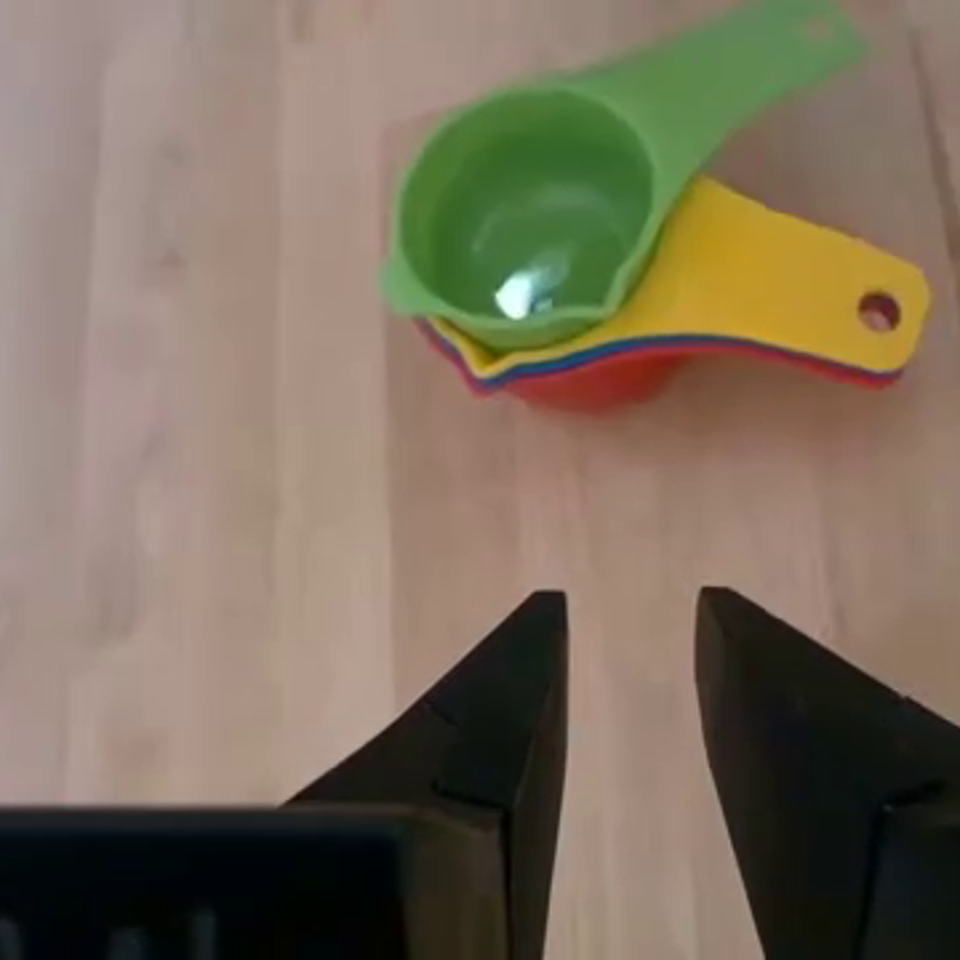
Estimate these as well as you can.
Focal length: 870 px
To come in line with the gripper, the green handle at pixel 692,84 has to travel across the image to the left.
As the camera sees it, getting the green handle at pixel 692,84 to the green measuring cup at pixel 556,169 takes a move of 3.5cm to the left, 1.4cm down and 2.2cm forward.
